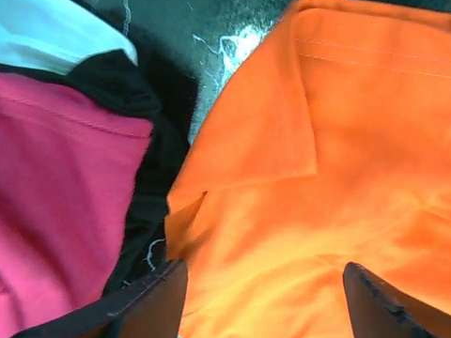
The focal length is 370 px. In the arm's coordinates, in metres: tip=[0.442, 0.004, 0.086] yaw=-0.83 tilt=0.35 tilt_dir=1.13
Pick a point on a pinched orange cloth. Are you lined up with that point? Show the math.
Pinched orange cloth: pixel (328, 161)
Going straight down, the gripper lands at: (282, 201)
Error right in the image ≈ 0.023 m
Error up in the image ≈ 0.022 m
Image right, in the arm's axes = (cos(yaw), sin(yaw)) = (cos(-0.83), sin(-0.83)) = (0.675, -0.738)
Image up, in the arm's axes = (-sin(yaw), cos(yaw)) = (0.738, 0.675)
Move = error right × image right + error up × image up = 0.023 × (0.675, -0.738) + 0.022 × (0.738, 0.675) = (0.032, -0.002) m
Target = tip + move = (0.442, 0.004) + (0.032, -0.002) = (0.474, 0.002) m
Distance to move = √(0.032² + (-0.002)²) = 0.032 m
Lined up (within 0.02 m)? 0.032 ≥ 0.02, so no
